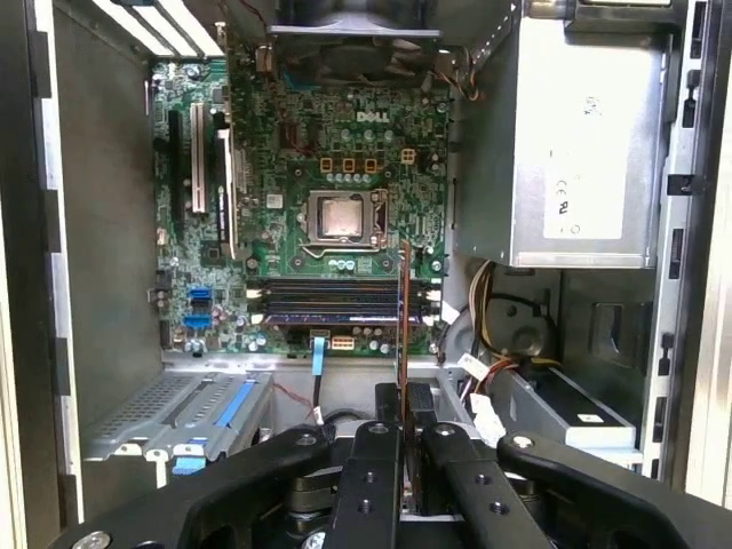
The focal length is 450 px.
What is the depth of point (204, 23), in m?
0.300
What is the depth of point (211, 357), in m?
0.404
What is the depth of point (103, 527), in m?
0.078
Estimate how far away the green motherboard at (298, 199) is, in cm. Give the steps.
Real size ≈ 24.4 cm
Opposite edges: (155, 196), (446, 203)
Apparent size = √((446 − 155)² + (203 − 196)²) = 291 px
Distance from the camera = focal length × real size ÷ apparent size = 450 × 24.4 ÷ 291 = 37.7 cm
